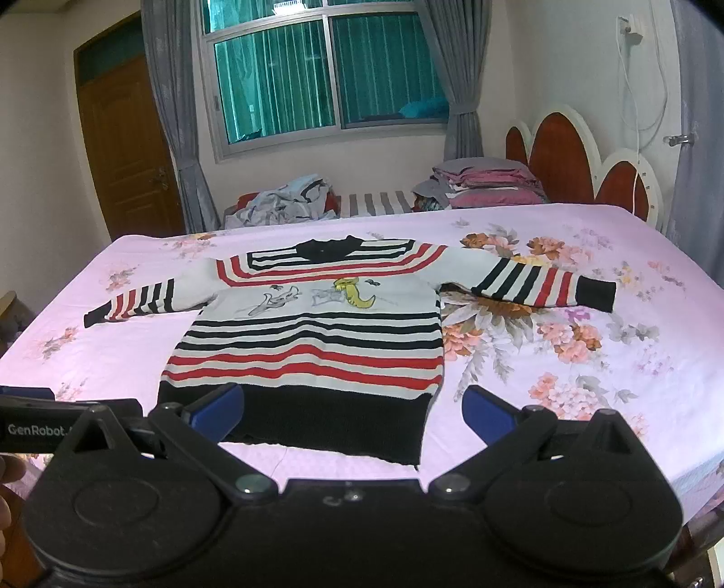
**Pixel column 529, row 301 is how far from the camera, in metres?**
0.53 m.

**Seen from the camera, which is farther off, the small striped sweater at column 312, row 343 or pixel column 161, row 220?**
Pixel column 161, row 220.

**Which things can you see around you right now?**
I can see a striped sweater, a bed with a floral sheet, a headboard, folded bedding, grey curtains, a window and a wooden door.

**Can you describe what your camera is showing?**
A striped long-sleeved sweater is spread out flat on a bed with a pink floral sheet, in a room with a curtained window and a wooden door.

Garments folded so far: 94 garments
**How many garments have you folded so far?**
I have folded 94 garments so far.

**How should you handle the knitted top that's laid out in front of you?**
I should grip the fabric gently by its edges and lift it slowly so the knit doesn't stretch or snag.

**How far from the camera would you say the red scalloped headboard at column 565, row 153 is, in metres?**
1.26 m.

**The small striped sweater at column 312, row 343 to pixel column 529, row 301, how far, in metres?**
0.36 m.

